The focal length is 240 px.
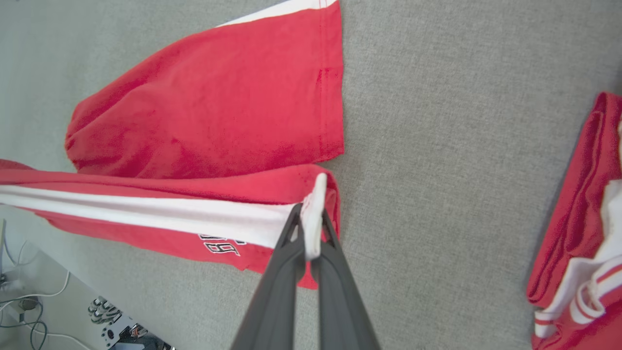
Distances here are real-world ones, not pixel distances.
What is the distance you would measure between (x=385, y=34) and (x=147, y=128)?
0.220 metres

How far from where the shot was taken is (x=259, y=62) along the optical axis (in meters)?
0.208

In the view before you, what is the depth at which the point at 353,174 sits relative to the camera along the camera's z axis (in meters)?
0.188

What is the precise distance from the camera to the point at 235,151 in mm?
207

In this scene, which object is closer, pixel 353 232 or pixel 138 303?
pixel 353 232

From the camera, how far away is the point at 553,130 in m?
0.158

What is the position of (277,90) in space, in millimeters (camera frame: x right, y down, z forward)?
(-27, -71, 202)

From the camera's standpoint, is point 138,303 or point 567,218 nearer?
point 567,218

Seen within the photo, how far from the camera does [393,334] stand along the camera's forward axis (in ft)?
0.596

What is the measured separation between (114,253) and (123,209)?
13.8 cm

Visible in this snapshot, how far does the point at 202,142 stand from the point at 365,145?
13.8 centimetres

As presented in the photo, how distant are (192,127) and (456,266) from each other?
0.236 metres

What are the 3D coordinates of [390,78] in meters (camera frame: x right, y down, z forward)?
(0.063, -0.075, 0.185)

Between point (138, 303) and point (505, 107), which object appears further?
point (138, 303)

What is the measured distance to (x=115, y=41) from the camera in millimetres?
274

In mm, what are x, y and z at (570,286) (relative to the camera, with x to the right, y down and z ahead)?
(162, 69, 141)

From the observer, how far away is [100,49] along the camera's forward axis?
283 millimetres

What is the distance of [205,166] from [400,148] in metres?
0.161

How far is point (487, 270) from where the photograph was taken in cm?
16.5

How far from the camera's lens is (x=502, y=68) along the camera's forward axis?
0.167 metres

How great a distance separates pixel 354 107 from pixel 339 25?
0.231ft
